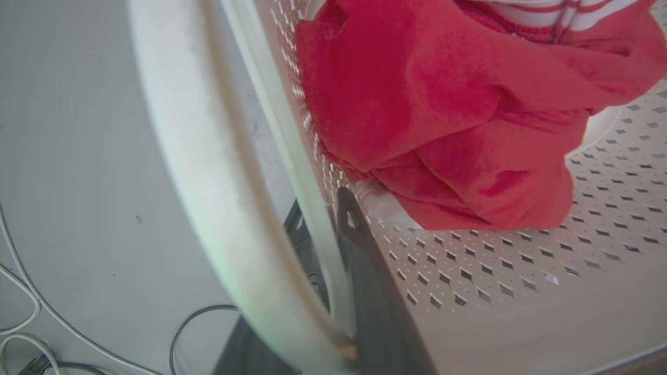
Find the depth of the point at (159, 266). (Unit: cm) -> around 40 centimeters
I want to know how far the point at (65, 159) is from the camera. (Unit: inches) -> around 15 inches
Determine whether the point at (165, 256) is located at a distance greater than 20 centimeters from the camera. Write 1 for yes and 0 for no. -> 1
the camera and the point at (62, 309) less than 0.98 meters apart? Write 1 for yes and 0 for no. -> 1
